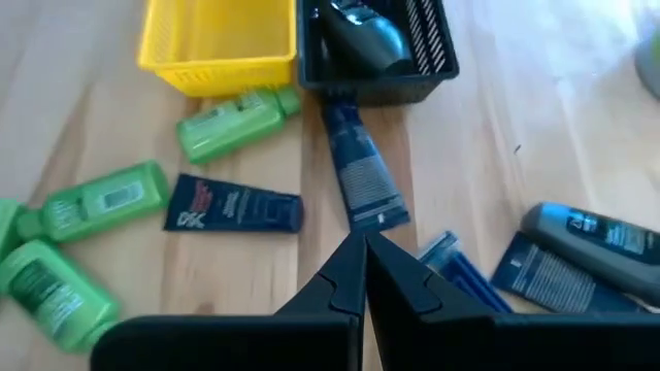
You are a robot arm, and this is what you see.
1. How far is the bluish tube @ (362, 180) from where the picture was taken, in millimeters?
244mm
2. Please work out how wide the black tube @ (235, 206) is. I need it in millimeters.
35mm
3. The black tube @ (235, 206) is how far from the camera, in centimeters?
23.4cm
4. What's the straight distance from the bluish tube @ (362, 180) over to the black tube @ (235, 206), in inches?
3.6in
